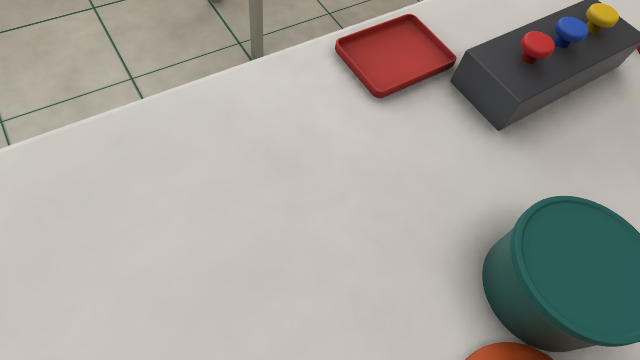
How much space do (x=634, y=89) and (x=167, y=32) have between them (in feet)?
4.766

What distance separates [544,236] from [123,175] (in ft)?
1.286

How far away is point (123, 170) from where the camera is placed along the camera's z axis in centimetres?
41.9

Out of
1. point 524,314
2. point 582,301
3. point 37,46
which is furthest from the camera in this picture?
point 37,46

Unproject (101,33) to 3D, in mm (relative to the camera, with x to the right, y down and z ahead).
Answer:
(-787, -528, 1503)

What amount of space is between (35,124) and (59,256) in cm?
114.3

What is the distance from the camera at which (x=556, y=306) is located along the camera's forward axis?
31.7cm

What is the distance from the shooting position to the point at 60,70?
1.399 m

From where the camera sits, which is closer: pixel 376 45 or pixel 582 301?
pixel 582 301

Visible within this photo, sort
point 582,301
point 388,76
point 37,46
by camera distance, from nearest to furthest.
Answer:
1. point 582,301
2. point 388,76
3. point 37,46

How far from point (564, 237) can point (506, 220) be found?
3.48 inches

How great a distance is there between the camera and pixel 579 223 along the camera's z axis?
1.170 feet

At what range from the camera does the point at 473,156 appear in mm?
474

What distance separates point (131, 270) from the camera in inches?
14.55

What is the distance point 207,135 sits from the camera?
451mm

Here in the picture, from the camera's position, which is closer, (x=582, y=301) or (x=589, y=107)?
(x=582, y=301)

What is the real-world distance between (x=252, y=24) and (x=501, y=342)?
126.4 centimetres

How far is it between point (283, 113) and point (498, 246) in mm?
264

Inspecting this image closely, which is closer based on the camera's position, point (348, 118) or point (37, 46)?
point (348, 118)

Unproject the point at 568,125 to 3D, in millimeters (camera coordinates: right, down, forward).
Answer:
(306, -67, 513)

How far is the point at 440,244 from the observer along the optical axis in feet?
1.358

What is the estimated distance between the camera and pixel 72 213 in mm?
391

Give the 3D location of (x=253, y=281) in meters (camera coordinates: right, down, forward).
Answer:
(-0.060, 0.091, 0.376)
